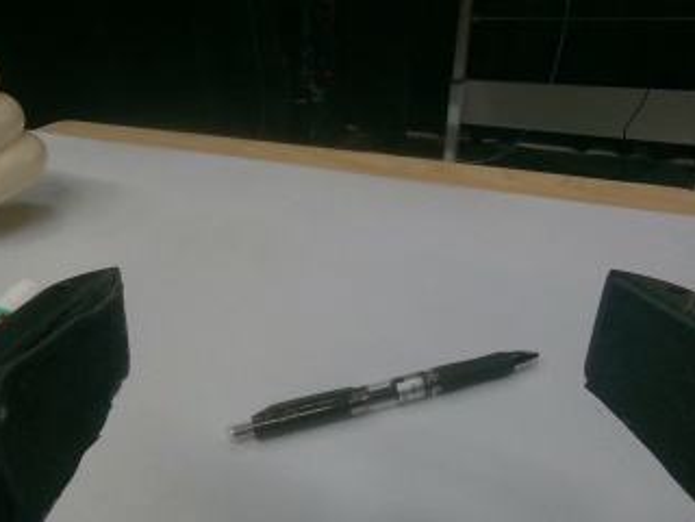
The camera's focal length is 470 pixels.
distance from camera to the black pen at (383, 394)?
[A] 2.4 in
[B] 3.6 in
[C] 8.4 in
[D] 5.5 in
C
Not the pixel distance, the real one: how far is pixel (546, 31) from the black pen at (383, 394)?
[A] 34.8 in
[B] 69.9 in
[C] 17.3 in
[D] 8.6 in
B
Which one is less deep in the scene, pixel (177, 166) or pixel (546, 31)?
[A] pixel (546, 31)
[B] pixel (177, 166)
B
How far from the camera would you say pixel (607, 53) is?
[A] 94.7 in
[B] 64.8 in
B
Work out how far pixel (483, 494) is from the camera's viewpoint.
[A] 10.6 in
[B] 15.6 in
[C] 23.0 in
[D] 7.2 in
D
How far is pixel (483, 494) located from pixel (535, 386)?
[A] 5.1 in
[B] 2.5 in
B
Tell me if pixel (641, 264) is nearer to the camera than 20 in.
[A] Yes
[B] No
A
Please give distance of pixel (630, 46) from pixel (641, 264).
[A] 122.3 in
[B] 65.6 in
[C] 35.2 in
B
